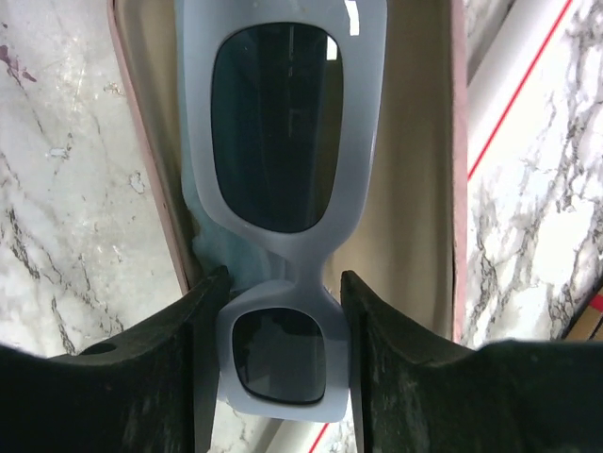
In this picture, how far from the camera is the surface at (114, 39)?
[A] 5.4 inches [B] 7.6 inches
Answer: A
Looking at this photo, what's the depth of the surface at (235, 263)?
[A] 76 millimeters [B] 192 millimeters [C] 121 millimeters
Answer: C
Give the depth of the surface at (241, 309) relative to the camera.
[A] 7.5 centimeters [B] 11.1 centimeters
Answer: B
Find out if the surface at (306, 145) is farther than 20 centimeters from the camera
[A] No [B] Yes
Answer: A
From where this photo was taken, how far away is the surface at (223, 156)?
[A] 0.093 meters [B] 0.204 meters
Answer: A
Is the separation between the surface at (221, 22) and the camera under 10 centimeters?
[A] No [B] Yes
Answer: B
